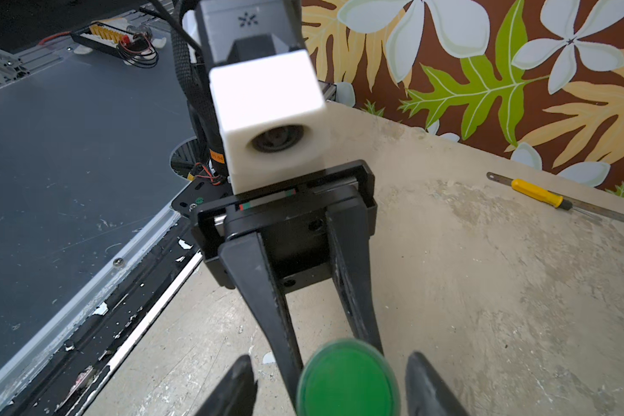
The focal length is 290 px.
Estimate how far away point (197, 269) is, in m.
0.343
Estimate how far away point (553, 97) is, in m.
0.483
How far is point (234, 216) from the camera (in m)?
0.145
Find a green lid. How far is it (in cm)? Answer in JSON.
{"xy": [348, 399], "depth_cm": 9.0}
